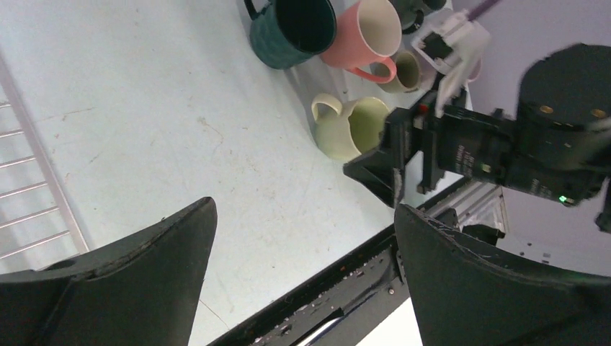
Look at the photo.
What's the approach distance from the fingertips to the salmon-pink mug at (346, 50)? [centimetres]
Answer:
31.9
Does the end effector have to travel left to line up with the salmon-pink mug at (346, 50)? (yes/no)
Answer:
No.
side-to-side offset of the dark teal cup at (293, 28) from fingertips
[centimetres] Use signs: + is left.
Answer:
1.6
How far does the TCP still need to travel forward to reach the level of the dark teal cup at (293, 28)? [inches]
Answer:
13.9
